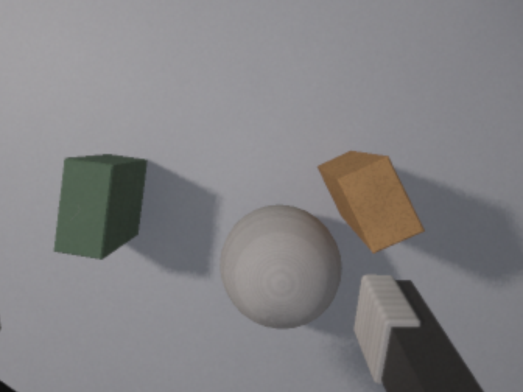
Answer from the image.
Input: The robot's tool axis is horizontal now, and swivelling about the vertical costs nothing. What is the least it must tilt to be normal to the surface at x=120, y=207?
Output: about 0°
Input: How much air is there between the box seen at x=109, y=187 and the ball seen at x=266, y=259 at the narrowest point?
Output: about 2.0 inches
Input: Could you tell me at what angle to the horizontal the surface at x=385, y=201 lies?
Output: about 0°
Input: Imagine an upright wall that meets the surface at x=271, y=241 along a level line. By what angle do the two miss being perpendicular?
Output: about 36°
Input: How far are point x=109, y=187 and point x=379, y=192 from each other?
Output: about 4.4 inches
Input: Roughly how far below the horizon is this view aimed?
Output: about 83°
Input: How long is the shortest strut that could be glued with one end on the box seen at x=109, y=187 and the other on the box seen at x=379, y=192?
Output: about 3.6 inches
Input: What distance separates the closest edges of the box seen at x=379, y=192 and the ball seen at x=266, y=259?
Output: about 0.4 inches
